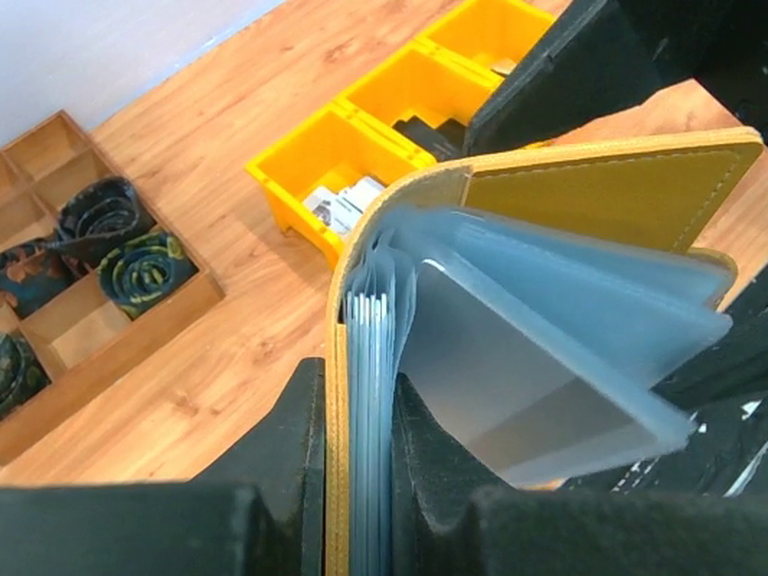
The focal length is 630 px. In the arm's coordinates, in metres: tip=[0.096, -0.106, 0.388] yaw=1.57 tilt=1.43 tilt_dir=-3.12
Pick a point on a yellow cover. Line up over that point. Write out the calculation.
Yellow cover: pixel (633, 192)
Going straight down, the gripper lands at: (364, 377)
Gap right in the image ≈ 0.058 m
Gap up in the image ≈ 0.018 m
Image right, in the arm's axes = (cos(yaw), sin(yaw)) = (cos(1.57), sin(1.57)) = (0.001, 1.000)
Image up, in the arm's axes = (-sin(yaw), cos(yaw)) = (-1.000, 0.001)
Move = gap right × image right + gap up × image up = 0.058 × (0.001, 1.000) + 0.018 × (-1.000, 0.001) = (-0.018, 0.058) m
Goal = tip + move = (0.096, -0.106) + (-0.018, 0.058) = (0.078, -0.048) m
Distance to move = √((-0.018)² + 0.058²) = 0.061 m
Lined up to begin with (within 0.02 m)? 0.061 ≥ 0.02, so no
